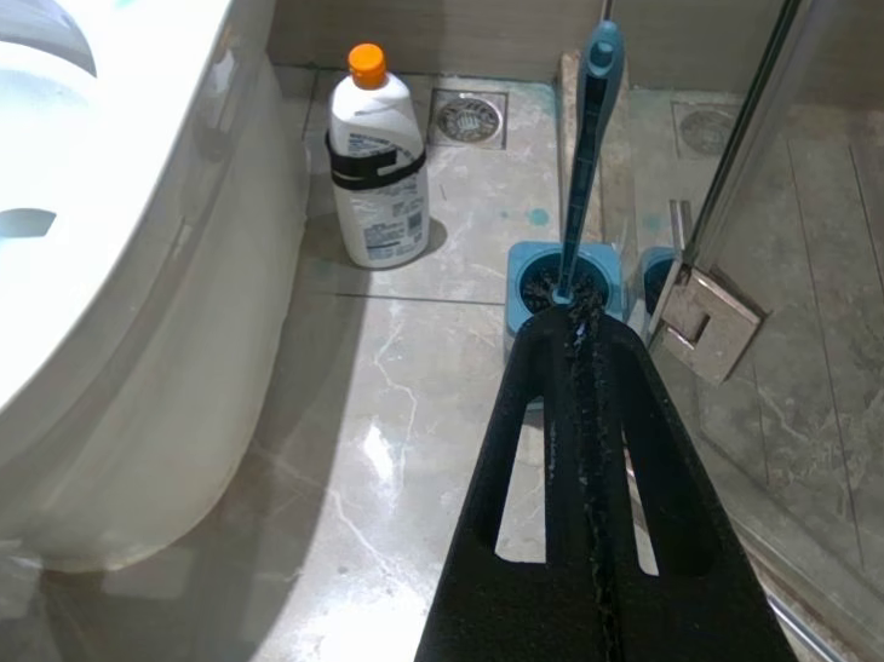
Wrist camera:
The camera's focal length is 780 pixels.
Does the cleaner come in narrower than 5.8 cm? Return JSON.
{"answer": false}
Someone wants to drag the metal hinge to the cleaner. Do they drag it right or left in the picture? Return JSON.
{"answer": "left"}
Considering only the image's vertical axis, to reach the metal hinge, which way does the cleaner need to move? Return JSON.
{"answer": "down"}
